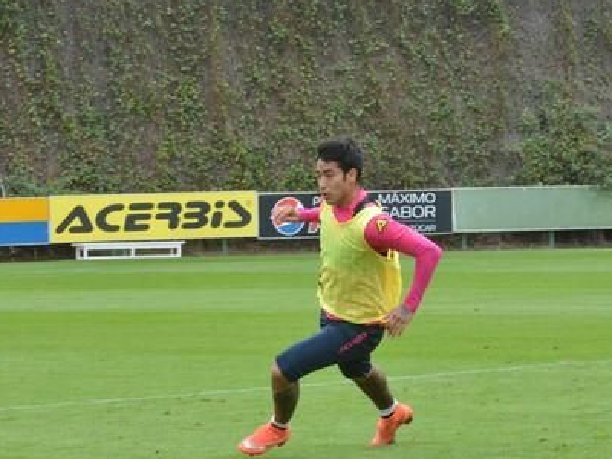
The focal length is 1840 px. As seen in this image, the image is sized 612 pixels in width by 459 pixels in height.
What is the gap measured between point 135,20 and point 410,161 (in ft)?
31.6

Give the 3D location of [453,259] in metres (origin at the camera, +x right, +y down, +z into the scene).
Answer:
(3.54, 0.72, 44.03)

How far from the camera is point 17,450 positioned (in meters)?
12.7

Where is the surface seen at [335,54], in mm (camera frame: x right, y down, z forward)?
(952, -5582, 58677)

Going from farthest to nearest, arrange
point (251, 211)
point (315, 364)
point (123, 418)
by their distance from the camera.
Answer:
point (251, 211) → point (123, 418) → point (315, 364)

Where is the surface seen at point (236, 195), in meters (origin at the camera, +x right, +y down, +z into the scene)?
(-1.88, -0.93, 49.70)

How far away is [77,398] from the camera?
1610cm

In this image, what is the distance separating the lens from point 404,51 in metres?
59.4

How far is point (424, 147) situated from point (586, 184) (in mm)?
6055

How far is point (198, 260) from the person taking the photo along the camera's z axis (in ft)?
150

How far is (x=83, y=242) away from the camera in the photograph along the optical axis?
159 feet

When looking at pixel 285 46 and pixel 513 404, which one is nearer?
pixel 513 404

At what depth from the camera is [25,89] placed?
183 ft

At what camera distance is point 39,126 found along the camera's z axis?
55.4 m

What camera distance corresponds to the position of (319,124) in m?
57.5

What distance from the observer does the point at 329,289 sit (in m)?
12.2

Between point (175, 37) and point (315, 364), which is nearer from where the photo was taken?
point (315, 364)

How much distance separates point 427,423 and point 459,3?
4735 cm

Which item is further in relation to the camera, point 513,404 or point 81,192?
point 81,192

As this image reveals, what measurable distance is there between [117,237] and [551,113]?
16.8m

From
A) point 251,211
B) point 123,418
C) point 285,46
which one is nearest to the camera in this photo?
point 123,418

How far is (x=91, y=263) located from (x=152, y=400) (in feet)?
96.4

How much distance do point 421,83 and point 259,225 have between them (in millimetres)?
11720
